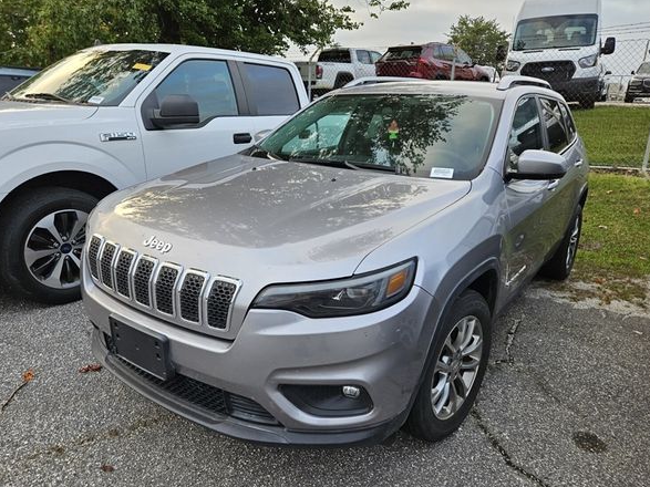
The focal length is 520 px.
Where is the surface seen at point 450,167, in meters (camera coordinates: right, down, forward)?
(0.68, -0.41, 2.79)

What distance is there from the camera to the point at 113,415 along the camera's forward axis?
2.65 meters

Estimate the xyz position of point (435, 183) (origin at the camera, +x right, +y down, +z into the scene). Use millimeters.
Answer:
(569, -310, 2651)

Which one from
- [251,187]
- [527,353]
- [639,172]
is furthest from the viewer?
[639,172]

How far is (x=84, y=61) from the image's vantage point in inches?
183

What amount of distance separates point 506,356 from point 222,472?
1.96 meters

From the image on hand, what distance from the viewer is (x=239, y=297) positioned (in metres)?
1.89

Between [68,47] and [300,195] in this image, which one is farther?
[68,47]

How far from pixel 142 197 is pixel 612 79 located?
12752 millimetres

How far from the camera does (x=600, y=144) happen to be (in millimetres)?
9295

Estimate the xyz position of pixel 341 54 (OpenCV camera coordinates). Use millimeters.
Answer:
(520, -5889, 16120)

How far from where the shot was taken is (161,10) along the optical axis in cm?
1013

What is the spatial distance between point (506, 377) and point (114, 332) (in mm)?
2208

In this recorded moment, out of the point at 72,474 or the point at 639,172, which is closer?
the point at 72,474

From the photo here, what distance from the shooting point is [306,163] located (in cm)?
314

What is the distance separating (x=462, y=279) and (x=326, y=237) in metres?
0.64

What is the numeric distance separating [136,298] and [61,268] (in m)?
2.01

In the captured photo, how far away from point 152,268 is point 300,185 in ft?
2.99

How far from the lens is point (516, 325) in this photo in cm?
378

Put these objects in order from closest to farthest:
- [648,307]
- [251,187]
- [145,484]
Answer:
[145,484], [251,187], [648,307]

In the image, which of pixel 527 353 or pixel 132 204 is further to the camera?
pixel 527 353

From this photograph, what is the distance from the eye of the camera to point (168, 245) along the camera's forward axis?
210 cm

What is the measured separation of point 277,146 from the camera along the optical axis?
3.50 metres
